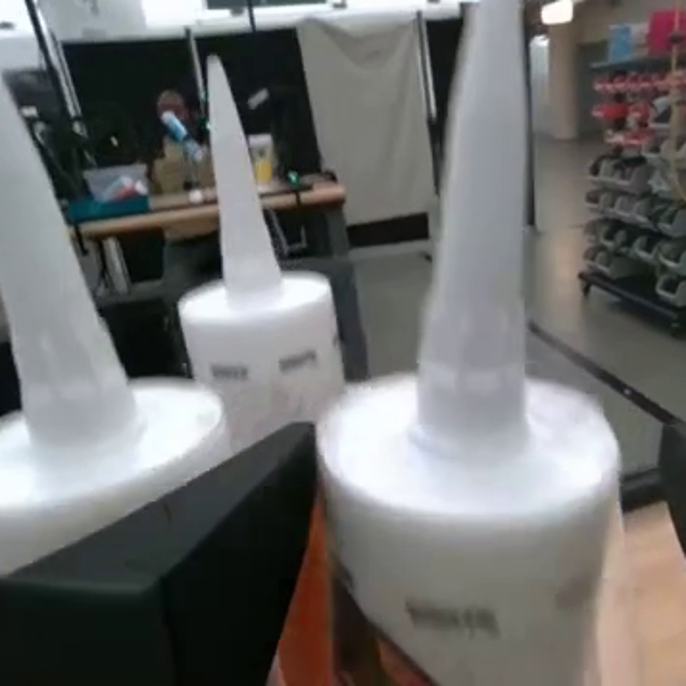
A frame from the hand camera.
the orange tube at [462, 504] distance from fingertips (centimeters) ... 2.6
